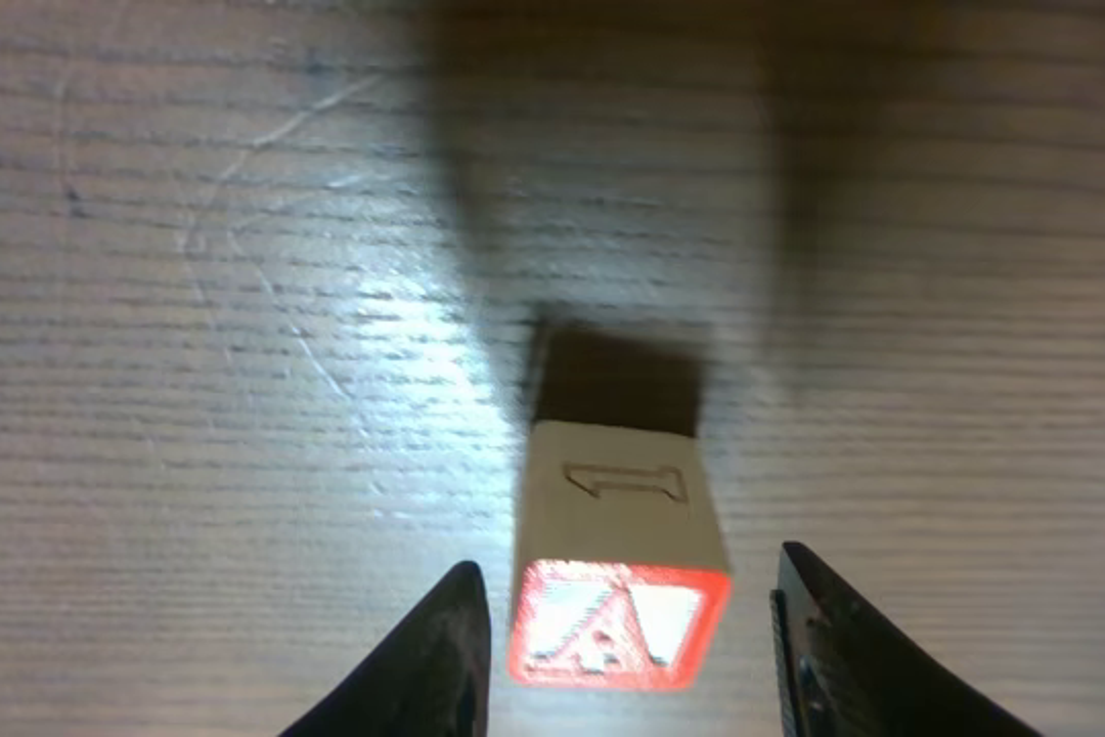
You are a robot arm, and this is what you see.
**Question:** Any idea how wide the block is (m)? Answer in JSON.
**Answer:** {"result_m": 0.03}

**Question:** Estimate the camera's range to the block. Measure in m. Answer in JSON.
**Answer:** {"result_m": 0.09}

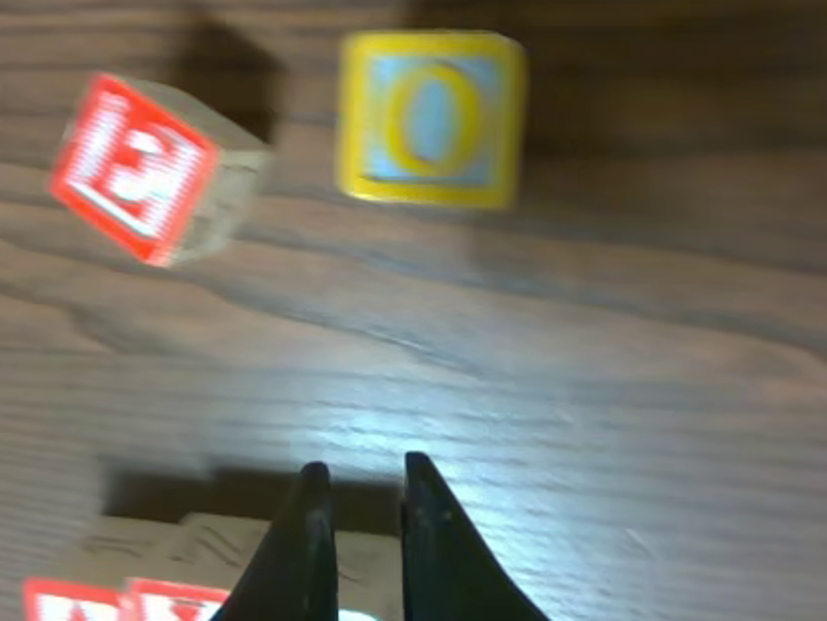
**Question:** Estimate the camera's range to the block at (431, 83). Measure in m. Answer in JSON.
**Answer:** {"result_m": 0.11}

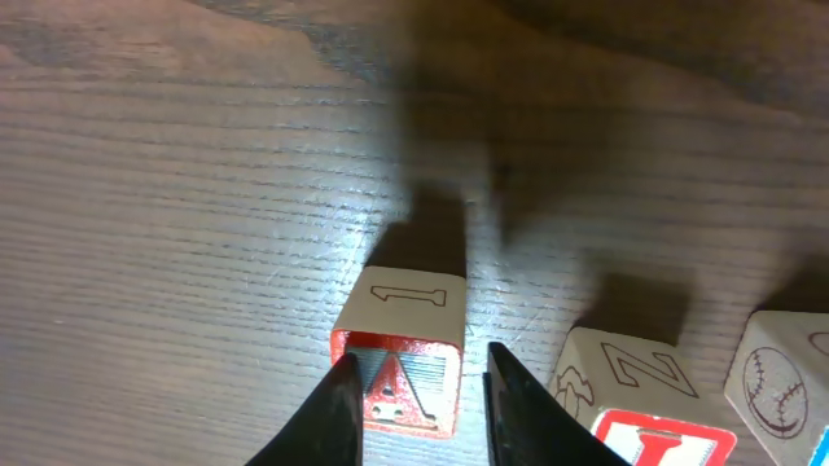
**Question:** Estimate the camera's range to the block at (402, 322). Measure in m. Answer in JSON.
**Answer:** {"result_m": 0.10}

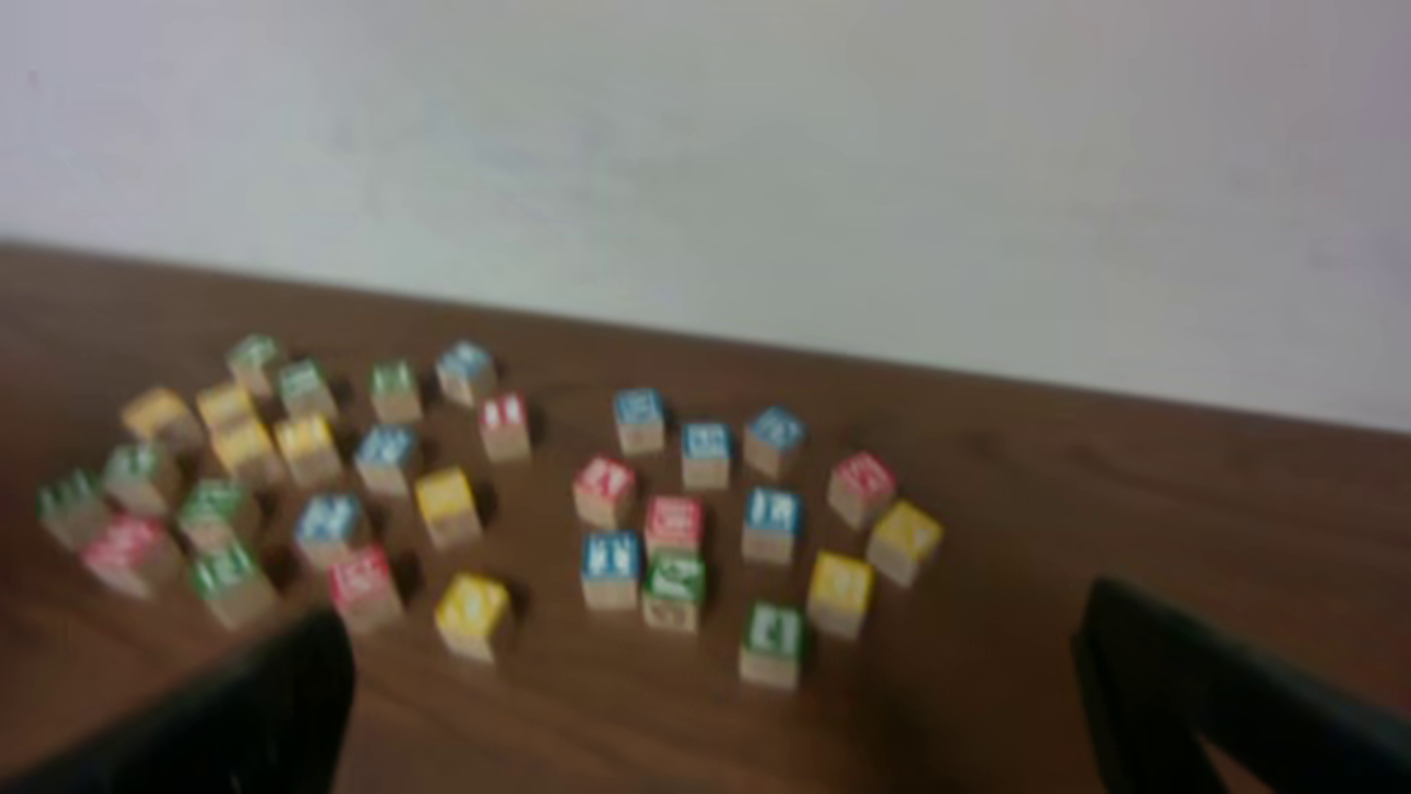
**Question:** Estimate the camera's range to the cube at (472, 609). Measure in m. Answer in JSON.
**Answer:** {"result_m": 0.38}

